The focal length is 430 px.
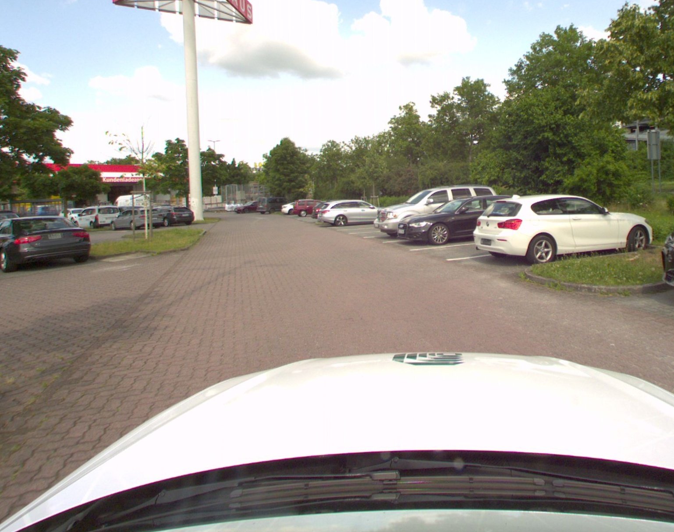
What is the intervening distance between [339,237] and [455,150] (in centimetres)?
3299

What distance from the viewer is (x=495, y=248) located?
27.7 ft

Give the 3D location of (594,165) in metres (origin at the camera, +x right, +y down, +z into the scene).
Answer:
(11.07, -4.10, 16.21)

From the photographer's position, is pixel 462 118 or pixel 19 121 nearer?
pixel 19 121

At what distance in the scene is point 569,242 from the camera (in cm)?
822

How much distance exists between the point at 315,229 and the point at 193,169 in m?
18.6

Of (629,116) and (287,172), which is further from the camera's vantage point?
(287,172)

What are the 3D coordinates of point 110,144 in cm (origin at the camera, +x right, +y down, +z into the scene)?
(-817, -455, 1716)

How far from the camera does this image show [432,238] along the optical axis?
12707 millimetres

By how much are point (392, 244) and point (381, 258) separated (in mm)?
2806

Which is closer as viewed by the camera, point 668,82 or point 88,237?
point 668,82

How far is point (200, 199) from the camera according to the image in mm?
38341

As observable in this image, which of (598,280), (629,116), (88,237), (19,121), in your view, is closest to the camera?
(598,280)

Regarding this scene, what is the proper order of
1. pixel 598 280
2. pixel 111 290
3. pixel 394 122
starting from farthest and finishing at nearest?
1. pixel 394 122
2. pixel 111 290
3. pixel 598 280

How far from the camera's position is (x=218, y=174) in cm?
3972

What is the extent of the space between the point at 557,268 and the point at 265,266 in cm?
666

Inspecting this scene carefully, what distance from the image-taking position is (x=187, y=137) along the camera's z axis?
3733 centimetres

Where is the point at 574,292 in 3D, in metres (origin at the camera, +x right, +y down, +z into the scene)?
(3.51, 0.44, 5.89)

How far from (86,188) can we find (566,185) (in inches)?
1235

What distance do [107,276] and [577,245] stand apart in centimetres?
1073

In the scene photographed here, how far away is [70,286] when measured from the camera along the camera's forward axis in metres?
10.2

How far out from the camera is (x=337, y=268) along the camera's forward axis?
9.69 meters

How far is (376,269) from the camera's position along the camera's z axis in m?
9.27
